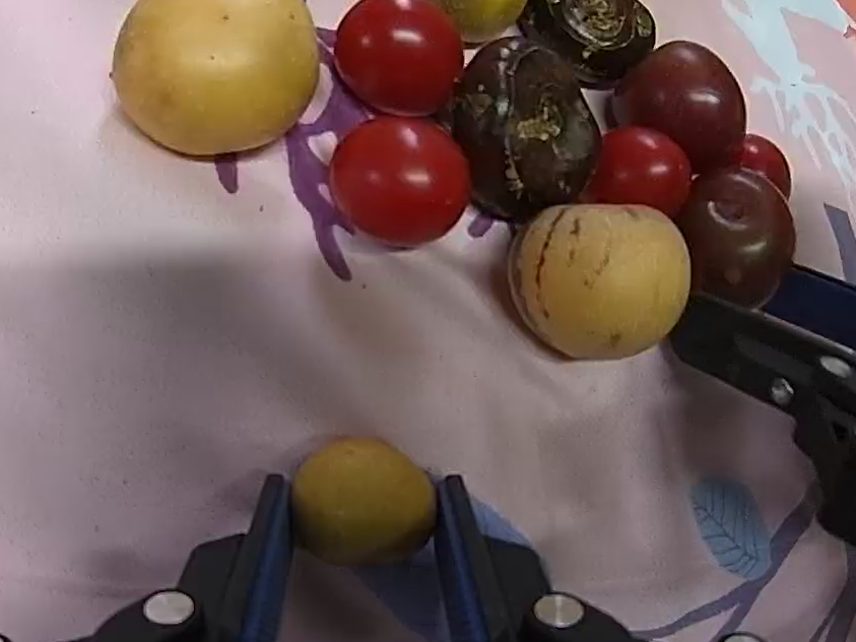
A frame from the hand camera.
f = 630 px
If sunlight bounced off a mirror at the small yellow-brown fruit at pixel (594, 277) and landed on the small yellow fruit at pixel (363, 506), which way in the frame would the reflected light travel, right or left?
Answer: left
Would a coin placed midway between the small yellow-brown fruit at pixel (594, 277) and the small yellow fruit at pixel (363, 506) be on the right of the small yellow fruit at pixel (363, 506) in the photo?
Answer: yes
